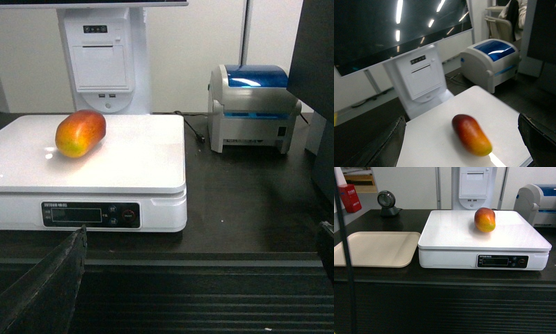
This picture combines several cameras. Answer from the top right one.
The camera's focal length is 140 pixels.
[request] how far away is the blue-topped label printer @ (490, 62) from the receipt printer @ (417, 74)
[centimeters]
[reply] roughly 28.0 centimeters
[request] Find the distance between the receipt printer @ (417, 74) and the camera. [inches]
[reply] roughly 17.0 inches
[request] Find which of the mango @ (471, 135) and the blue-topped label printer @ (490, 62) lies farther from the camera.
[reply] the blue-topped label printer
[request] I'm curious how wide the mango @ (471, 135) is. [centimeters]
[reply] roughly 5.6 centimeters
